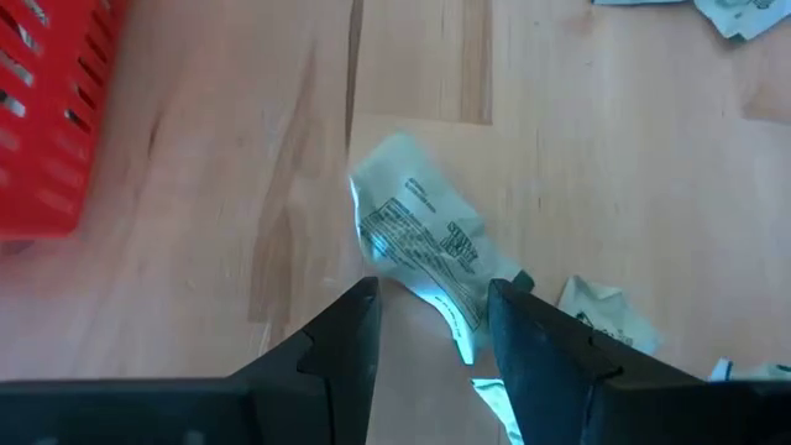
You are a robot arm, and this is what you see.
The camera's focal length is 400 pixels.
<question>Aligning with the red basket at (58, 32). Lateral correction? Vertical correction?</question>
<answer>Left by 3.4 inches, then up by 2.6 inches</answer>
